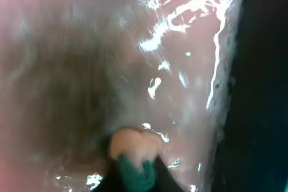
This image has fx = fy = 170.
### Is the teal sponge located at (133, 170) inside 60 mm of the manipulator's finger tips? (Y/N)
Y

